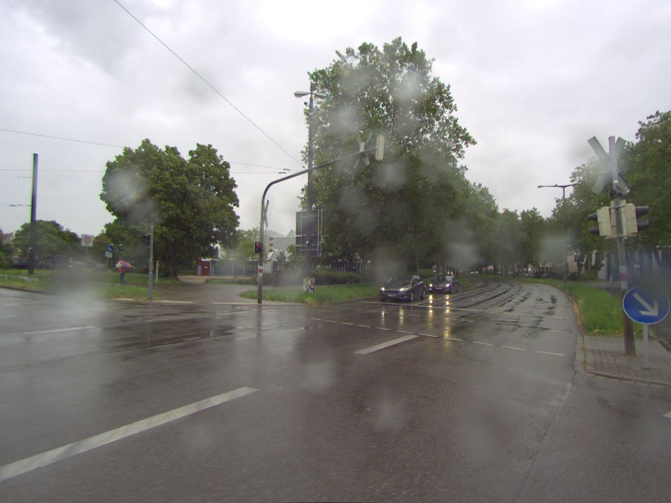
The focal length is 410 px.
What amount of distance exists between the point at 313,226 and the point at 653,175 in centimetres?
2747

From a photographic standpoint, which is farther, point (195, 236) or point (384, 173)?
point (195, 236)

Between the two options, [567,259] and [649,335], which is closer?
[567,259]

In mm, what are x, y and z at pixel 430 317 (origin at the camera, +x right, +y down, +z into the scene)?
(3132, 2076, 13648)

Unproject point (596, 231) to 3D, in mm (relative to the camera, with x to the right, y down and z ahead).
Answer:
(5228, -391, 8399)

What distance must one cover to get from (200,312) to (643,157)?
3791 centimetres

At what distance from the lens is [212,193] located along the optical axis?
37281mm

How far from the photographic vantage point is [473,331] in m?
10.7

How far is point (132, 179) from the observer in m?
35.2

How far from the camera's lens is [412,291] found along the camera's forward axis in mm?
22039

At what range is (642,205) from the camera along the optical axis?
40036 millimetres

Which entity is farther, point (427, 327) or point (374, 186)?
point (374, 186)

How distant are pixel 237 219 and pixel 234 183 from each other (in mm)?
3390

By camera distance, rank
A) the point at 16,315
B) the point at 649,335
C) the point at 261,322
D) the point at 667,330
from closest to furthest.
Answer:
the point at 667,330 < the point at 649,335 < the point at 16,315 < the point at 261,322

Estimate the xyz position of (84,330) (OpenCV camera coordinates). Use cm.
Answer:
(-1441, 439, 2339)

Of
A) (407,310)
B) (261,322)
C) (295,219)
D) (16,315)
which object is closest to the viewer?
(16,315)

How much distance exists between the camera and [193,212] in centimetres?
3684

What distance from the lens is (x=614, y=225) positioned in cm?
861

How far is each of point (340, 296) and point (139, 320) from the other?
477 inches

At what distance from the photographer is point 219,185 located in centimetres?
3954

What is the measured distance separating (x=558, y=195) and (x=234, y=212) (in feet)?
153

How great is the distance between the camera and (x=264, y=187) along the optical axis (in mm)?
18974

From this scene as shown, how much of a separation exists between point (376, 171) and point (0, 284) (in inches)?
961
